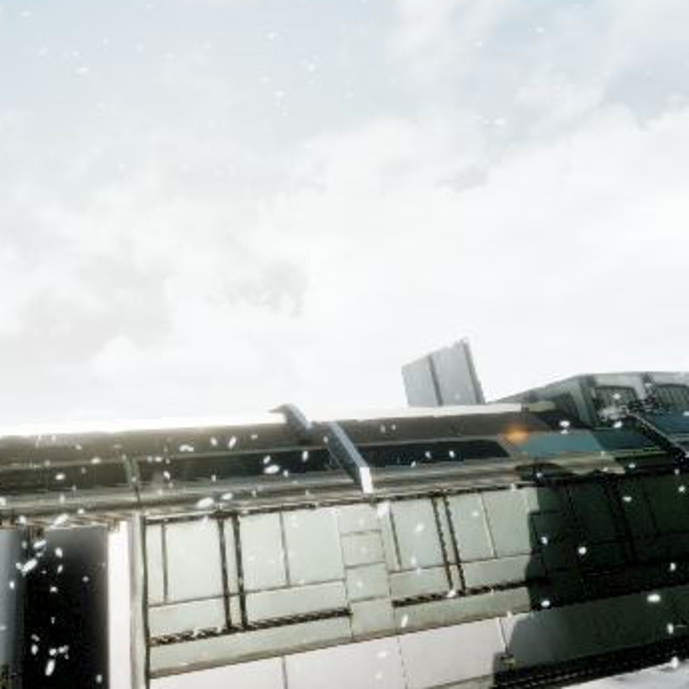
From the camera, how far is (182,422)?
12.8m

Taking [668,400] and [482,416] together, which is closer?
[482,416]

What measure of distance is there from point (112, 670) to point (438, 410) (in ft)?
29.8

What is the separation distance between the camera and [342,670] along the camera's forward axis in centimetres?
987

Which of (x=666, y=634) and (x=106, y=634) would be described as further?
(x=666, y=634)

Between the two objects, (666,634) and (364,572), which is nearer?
(364,572)

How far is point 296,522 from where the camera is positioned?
33.1 feet

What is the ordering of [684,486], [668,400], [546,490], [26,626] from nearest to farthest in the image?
1. [26,626]
2. [546,490]
3. [684,486]
4. [668,400]

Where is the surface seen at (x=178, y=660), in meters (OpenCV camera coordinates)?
(-2.24, 3.99, 8.86)

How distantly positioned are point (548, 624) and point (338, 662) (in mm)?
3683

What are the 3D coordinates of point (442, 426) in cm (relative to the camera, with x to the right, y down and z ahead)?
(194, 165, 1489)

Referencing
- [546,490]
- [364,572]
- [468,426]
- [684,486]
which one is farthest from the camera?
[468,426]

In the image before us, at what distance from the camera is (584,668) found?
11.7m

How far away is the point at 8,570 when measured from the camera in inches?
315

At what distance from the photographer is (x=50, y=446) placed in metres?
11.0

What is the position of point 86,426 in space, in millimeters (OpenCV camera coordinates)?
(-4919, 1539, 11888)

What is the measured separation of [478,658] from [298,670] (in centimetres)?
289

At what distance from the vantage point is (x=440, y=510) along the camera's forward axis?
11311mm

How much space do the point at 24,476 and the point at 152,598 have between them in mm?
5989

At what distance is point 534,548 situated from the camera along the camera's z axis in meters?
11.9

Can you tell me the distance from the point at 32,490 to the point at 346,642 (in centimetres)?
788

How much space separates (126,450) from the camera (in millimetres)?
11396

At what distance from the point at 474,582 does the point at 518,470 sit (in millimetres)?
2430
